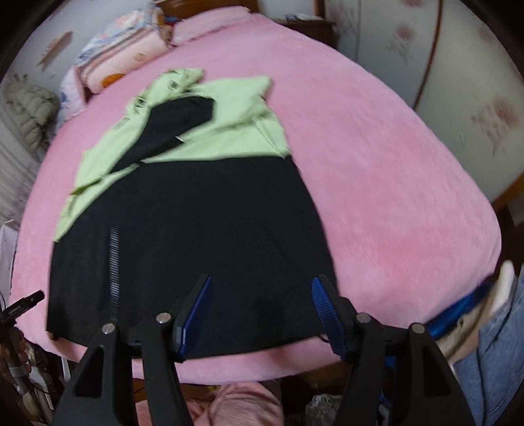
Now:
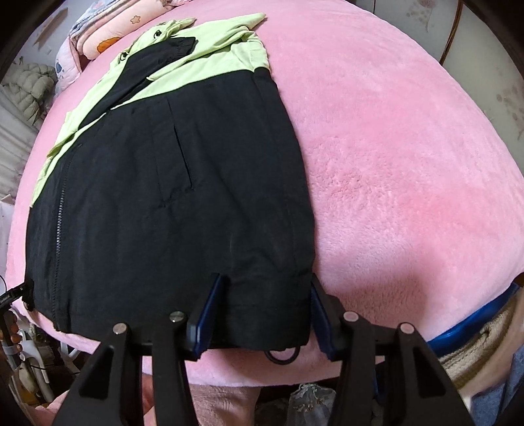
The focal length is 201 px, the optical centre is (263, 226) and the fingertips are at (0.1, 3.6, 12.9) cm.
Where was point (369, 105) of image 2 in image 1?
[360, 181]
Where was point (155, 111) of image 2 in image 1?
[196, 175]
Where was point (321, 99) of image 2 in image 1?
[328, 180]
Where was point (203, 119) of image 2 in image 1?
[244, 189]
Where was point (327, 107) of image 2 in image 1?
[333, 186]
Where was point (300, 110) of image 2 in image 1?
[316, 191]
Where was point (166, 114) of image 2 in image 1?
[207, 179]
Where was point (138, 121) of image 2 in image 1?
[178, 180]
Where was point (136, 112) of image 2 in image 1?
[174, 172]
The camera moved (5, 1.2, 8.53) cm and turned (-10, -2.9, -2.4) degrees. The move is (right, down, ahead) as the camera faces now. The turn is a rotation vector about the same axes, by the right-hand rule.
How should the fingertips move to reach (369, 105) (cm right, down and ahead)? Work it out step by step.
In image 1: (360, 181)
Lens distortion: too large to triangulate
Estimated depth ≈ 13.5 cm
Right of the camera ≈ 9.4 cm
Down from the camera ≈ -10.7 cm
From the fingertips = (right, down, depth) − fingertips = (9.4, -10.7, 13.5) − (0.1, 3.6, 12.9) = (9.3, -14.3, 0.6) cm
Between the fingers? no
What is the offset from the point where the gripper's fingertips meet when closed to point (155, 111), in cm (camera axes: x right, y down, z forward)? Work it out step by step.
In image 1: (196, 175)
Lens distortion: too large to triangulate
Estimated depth ≈ 15.6 cm
Right of the camera ≈ -10.9 cm
Down from the camera ≈ -11.6 cm
From the fingertips = (right, down, depth) − fingertips = (-10.9, -11.6, 15.6) − (0.1, 3.6, 12.9) = (-11.0, -15.2, 2.7) cm
Between the fingers? no
